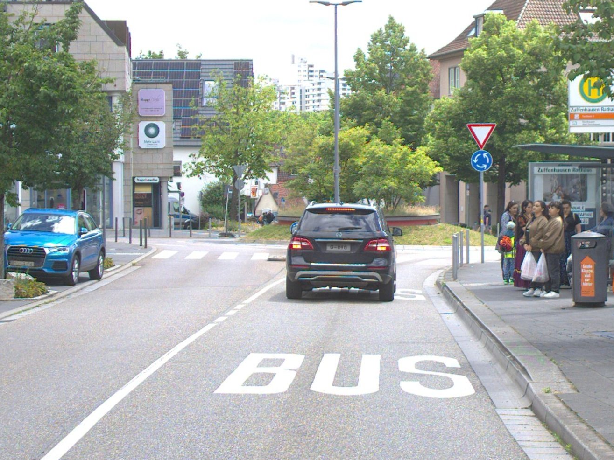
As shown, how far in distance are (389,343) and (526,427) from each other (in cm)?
781

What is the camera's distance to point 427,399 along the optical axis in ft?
45.0

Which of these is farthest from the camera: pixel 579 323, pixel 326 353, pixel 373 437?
pixel 579 323

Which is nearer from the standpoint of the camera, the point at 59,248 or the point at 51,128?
the point at 51,128

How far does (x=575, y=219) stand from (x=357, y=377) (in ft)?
35.4

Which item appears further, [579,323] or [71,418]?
[579,323]

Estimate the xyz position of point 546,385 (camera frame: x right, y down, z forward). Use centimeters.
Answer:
(202, 130, 1347)

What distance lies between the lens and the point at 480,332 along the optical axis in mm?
21619

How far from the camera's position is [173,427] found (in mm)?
11675

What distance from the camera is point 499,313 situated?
23.2 meters

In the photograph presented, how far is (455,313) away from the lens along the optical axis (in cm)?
2611

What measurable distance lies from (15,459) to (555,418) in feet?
13.8

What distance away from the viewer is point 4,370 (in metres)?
16.5

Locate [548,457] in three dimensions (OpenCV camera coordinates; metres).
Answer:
(1.58, 1.49, 10.50)

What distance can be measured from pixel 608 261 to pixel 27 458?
13787 mm

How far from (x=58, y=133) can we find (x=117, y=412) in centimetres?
1820

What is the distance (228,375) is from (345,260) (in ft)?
40.1

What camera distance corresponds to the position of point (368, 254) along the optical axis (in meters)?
27.4

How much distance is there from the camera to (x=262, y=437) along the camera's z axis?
440 inches

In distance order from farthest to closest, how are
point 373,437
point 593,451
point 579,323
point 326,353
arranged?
point 579,323 > point 326,353 > point 373,437 > point 593,451

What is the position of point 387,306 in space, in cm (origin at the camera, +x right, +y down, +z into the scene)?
(140, 132, 2771)

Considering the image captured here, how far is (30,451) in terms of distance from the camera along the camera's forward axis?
1055cm

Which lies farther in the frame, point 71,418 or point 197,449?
point 71,418
